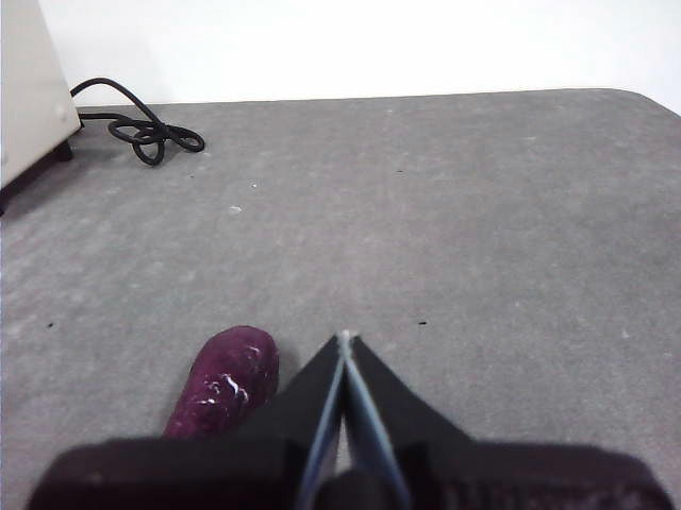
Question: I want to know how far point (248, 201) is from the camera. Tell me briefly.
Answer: Measured from the camera, point (248, 201) is 18.4 inches away.

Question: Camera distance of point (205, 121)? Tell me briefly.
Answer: The depth of point (205, 121) is 26.8 inches.

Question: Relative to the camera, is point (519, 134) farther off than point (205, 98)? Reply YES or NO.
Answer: NO

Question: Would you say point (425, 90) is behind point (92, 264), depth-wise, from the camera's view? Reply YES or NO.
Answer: YES

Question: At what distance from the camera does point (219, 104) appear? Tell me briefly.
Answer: The picture puts point (219, 104) at a depth of 29.4 inches.

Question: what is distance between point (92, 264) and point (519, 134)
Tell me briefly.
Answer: The distance from point (92, 264) to point (519, 134) is 19.2 inches.

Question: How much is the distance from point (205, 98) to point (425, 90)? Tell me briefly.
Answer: The distance separating point (205, 98) and point (425, 90) is roughly 13.6 inches.

